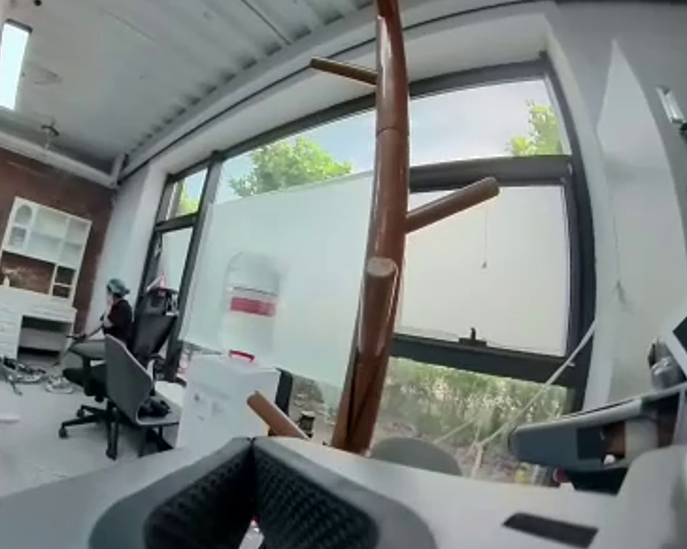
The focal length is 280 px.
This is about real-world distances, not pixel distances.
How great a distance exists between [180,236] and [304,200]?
1.489 m

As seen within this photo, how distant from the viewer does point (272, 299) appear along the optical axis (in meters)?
1.152

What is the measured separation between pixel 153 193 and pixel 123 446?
2646mm

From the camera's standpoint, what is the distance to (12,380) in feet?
4.021

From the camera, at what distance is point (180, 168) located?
275.2 centimetres

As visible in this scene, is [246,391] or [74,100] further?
[74,100]

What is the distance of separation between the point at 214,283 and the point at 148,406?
3.740 feet

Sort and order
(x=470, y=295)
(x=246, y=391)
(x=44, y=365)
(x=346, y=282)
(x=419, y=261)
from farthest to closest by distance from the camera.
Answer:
1. (x=44, y=365)
2. (x=346, y=282)
3. (x=419, y=261)
4. (x=470, y=295)
5. (x=246, y=391)

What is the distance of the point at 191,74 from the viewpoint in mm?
1832

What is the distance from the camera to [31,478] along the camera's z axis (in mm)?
601

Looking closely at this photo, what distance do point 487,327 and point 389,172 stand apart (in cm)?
116.2

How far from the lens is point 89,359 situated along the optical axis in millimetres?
1172

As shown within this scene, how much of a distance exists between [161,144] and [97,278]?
1.911 metres

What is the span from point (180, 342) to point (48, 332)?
1.904m

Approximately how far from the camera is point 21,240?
6.081 ft

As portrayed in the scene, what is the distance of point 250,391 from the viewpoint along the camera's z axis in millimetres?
1003

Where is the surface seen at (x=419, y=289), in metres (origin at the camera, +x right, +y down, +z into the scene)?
(0.360, 0.068, 1.388)

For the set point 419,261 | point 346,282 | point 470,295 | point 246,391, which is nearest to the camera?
point 246,391

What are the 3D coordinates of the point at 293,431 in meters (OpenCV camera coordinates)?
(-0.036, 0.133, 0.220)

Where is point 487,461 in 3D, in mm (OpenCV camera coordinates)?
(666, 760, 1092)

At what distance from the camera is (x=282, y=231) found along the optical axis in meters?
1.885

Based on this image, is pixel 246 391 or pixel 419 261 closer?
pixel 246 391

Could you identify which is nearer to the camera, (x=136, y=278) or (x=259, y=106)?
(x=259, y=106)
